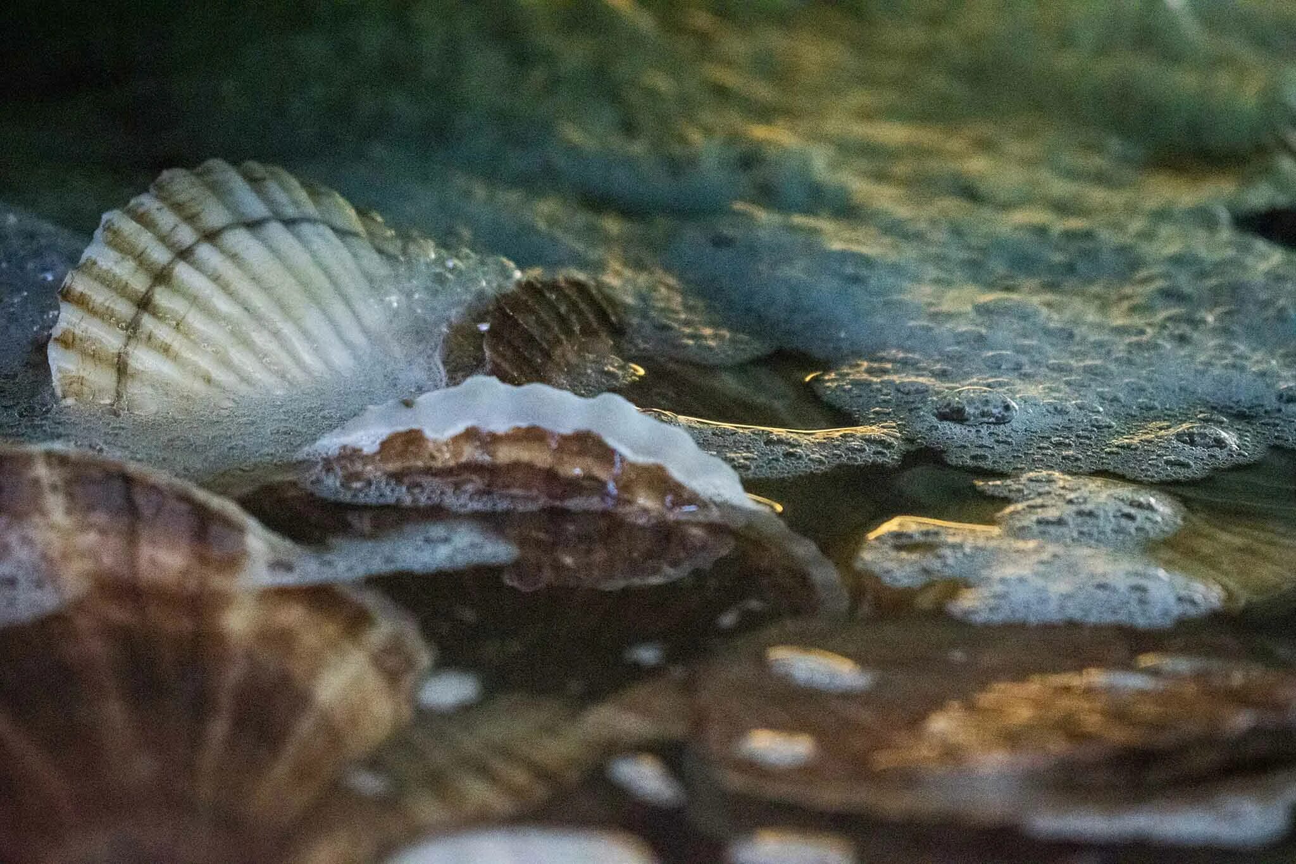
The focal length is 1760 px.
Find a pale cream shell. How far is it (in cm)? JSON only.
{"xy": [222, 292], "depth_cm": 21.3}
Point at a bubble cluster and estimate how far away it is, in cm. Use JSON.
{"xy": [1050, 554], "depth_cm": 18.7}
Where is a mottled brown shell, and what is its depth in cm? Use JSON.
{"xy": [556, 336], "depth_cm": 22.7}
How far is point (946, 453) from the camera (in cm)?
21.1
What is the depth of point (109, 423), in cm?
20.8
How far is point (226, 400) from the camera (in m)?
0.211
